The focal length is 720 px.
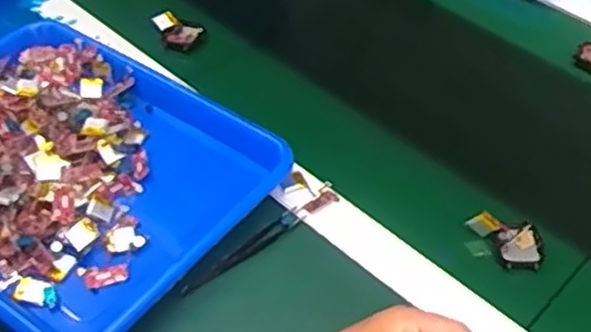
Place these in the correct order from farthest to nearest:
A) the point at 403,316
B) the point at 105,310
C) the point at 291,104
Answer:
the point at 291,104, the point at 105,310, the point at 403,316

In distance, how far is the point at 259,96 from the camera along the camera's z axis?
747 millimetres

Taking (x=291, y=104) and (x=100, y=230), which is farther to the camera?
(x=291, y=104)

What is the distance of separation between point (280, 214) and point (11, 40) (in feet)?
1.08

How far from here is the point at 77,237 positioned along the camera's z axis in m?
0.57

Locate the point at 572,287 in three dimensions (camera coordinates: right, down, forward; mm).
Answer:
(217, 95, 546)

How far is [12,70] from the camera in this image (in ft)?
2.30

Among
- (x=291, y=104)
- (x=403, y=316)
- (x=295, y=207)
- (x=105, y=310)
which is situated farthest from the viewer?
(x=291, y=104)

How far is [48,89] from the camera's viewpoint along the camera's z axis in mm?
673

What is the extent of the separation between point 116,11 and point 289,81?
4.001ft

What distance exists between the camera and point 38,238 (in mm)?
563

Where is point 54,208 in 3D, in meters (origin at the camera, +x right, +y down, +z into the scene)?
(-0.182, 0.033, 0.572)

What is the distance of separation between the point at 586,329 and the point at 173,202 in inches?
13.39

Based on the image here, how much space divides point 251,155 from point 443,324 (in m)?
0.24

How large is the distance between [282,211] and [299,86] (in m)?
0.20

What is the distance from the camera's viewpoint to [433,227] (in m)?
0.74

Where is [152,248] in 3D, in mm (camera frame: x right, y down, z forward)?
(-110, 64, 574)

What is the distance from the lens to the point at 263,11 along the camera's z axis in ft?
6.10

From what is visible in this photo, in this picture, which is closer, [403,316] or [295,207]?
[403,316]

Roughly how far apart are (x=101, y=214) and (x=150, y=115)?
0.406 ft

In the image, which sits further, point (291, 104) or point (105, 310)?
point (291, 104)

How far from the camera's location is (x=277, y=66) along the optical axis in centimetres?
74.3

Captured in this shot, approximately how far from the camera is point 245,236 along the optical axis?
0.57 metres
